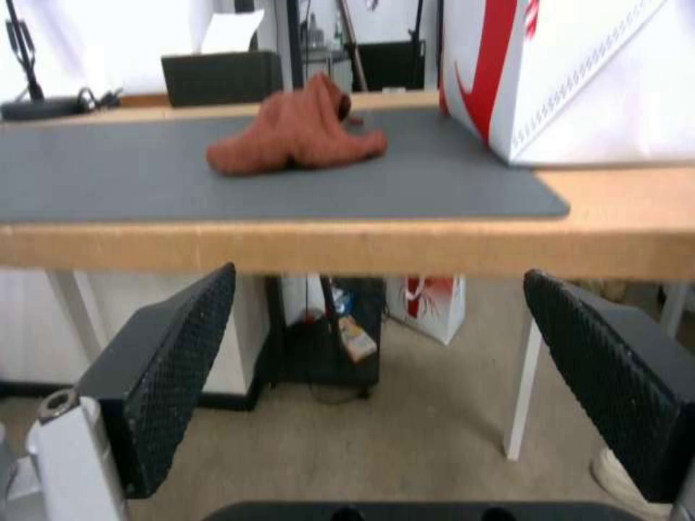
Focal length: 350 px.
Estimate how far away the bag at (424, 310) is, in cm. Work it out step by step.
Physical size ≈ 32.3 cm
Endpoints: (388, 310), (464, 310)
Apparent size = 464 - 388 = 76 px
Depth = focal length × physical size / apparent size = 350 × 32.3 / 76 = 148.7 cm
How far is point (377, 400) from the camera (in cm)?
121.6
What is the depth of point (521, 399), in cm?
97.0
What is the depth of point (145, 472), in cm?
7.3
